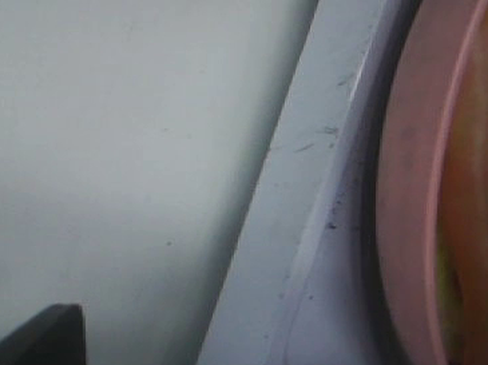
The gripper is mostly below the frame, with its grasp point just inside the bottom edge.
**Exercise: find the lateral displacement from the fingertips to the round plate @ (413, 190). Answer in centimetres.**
Right 3.2 cm.

